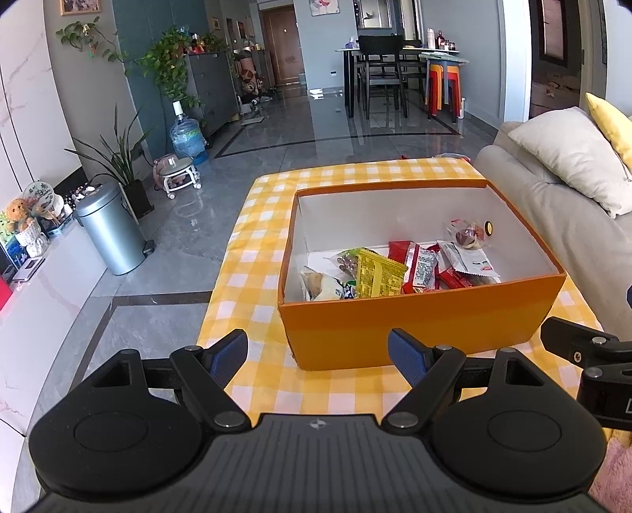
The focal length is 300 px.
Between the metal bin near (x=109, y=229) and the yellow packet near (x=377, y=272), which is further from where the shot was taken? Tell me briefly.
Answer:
Probably the metal bin.
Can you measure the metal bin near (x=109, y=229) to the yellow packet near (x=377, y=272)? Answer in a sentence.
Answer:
It comes to 1.27 m.
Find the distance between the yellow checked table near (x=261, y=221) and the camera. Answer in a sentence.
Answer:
It's roughly 0.58 m from the lens.
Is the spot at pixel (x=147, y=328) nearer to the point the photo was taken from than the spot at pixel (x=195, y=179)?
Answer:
yes
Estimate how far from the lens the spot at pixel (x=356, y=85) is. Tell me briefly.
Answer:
2.95 m from the camera.
